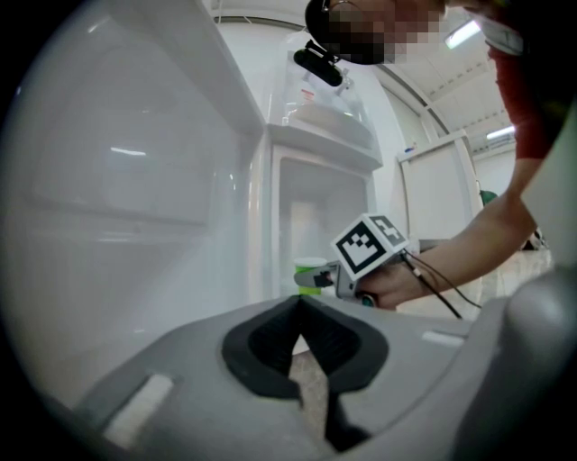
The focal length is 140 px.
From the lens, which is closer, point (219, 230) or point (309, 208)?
point (219, 230)

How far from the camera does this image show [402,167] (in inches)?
30.21

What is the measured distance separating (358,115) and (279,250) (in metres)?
0.392

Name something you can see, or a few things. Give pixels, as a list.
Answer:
- cup [307,291]

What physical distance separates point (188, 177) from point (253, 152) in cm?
10.0

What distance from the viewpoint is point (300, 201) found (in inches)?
15.73

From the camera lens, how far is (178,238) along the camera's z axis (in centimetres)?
8.9

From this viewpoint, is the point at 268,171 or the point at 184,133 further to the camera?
the point at 268,171

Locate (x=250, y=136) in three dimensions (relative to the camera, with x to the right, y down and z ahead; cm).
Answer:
(-6.1, -12.9, 16.3)

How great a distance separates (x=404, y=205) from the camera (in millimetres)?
732

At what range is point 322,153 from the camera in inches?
10.16

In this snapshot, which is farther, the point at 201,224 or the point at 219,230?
the point at 219,230

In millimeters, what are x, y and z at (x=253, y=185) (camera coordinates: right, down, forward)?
(-52, -57, 167)

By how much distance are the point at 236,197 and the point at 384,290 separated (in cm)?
22.0

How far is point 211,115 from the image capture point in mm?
105

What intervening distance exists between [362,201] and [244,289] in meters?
0.312

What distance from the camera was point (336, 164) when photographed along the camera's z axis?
0.900ft

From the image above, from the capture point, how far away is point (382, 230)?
0.149 metres
